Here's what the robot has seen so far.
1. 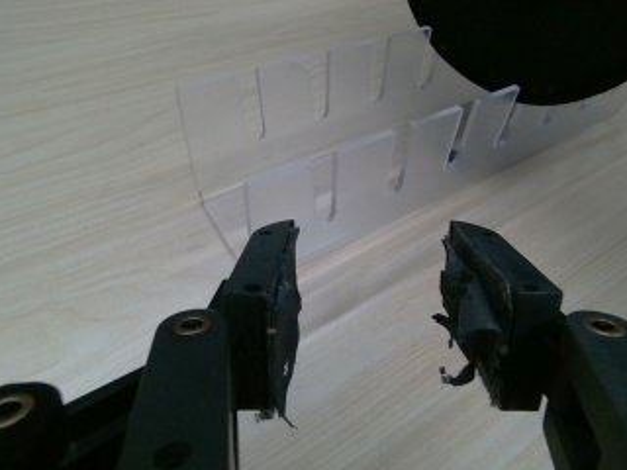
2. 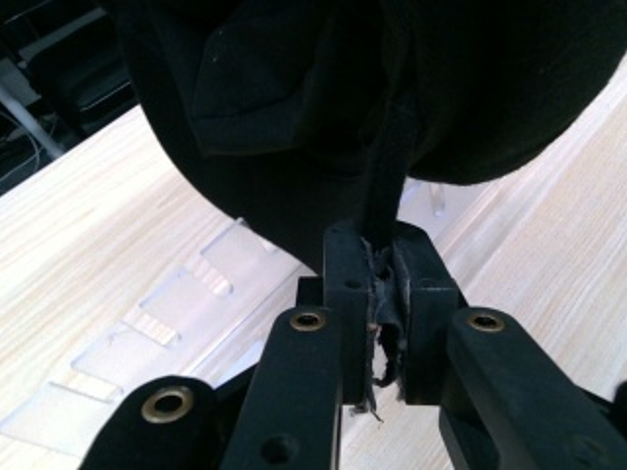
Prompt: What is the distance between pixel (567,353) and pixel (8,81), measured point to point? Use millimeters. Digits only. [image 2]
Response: 1698

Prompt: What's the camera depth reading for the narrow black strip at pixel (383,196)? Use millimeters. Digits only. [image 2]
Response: 94

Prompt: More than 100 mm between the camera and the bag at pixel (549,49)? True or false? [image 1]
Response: True.

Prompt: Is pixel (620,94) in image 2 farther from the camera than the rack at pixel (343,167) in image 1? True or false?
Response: True.

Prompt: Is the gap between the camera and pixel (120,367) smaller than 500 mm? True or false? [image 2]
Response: True.

